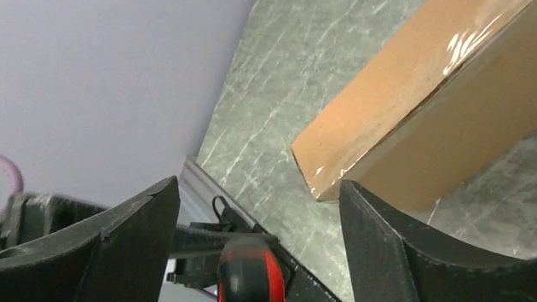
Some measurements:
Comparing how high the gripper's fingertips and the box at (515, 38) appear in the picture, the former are lower.
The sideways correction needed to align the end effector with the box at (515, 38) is 6in right.
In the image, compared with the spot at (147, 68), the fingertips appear lower.
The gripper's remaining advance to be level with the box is 4in.
